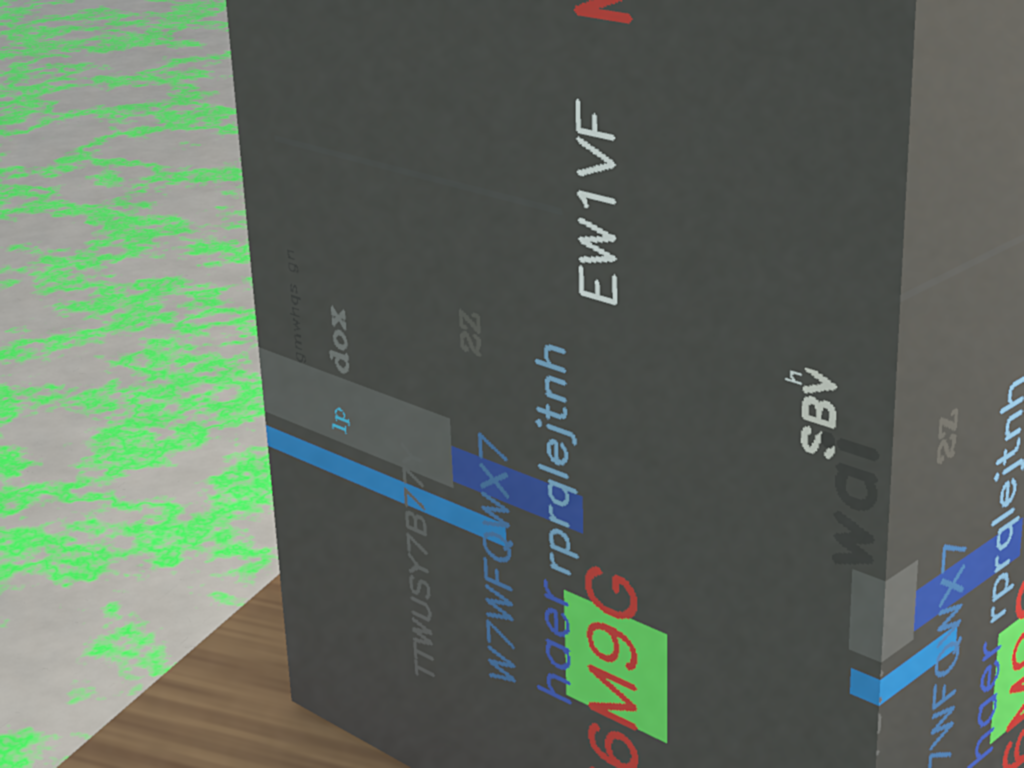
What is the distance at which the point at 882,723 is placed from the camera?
0.323m

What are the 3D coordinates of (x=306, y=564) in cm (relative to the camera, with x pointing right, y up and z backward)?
(-4.8, -4.2, -43.2)

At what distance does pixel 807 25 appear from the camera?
0.287m

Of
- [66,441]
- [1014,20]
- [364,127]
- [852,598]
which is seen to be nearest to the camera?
[1014,20]

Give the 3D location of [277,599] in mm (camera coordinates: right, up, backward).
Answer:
(-64, -59, -505)

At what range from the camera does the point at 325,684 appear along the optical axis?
442mm

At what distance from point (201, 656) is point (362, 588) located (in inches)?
3.13

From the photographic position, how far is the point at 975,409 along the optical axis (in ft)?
1.046

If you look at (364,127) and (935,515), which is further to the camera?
(364,127)

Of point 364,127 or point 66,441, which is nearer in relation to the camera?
point 364,127

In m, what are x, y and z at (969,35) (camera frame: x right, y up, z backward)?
(0.071, 0.054, -0.286)

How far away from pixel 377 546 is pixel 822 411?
134 mm

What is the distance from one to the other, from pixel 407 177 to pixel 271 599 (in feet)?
0.584

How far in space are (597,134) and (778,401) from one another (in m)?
0.057

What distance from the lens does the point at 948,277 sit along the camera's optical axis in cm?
30.0

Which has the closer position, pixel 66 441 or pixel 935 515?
pixel 935 515

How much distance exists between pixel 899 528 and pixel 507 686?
0.372 feet

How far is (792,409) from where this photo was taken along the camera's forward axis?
313 millimetres

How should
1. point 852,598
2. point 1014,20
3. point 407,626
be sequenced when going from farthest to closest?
point 407,626
point 852,598
point 1014,20

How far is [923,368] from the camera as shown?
0.990 ft

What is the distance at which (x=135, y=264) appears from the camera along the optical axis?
264.7 centimetres

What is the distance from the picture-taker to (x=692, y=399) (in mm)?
329

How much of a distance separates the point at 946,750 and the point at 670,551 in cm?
6.4
